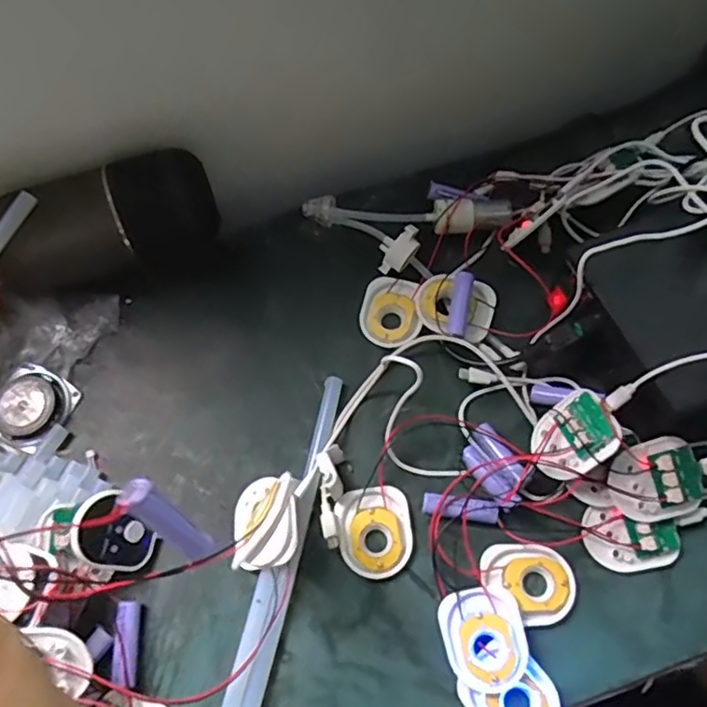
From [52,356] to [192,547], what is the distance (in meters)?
0.257

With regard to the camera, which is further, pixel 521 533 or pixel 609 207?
pixel 609 207

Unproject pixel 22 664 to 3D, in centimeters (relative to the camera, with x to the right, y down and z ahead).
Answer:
(-8.9, 8.4, 16.8)

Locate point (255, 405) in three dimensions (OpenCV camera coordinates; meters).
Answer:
(-0.074, 0.039, 0.469)

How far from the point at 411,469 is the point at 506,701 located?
0.152 metres

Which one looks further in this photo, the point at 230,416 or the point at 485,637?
the point at 230,416

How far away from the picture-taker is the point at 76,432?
0.460 m

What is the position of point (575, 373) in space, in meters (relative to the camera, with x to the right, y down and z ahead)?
(0.157, 0.014, 0.440)

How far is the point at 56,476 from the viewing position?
1.439 feet

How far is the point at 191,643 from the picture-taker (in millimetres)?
404

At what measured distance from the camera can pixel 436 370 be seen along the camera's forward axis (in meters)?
0.470

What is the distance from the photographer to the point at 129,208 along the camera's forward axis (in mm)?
461

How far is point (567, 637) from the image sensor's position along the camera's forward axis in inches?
15.45

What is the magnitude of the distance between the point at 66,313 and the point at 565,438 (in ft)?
1.253

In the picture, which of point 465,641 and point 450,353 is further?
point 450,353

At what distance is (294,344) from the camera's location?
485 mm

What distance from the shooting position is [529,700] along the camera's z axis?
38.0 centimetres

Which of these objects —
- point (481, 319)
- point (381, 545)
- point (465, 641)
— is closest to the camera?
point (465, 641)

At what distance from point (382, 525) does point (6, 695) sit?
283mm

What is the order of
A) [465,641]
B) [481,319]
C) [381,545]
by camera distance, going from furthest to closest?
[481,319]
[381,545]
[465,641]

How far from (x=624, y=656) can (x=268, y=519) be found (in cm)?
24.0

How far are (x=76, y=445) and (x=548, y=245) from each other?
1.287 feet

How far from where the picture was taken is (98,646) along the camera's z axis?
389 mm
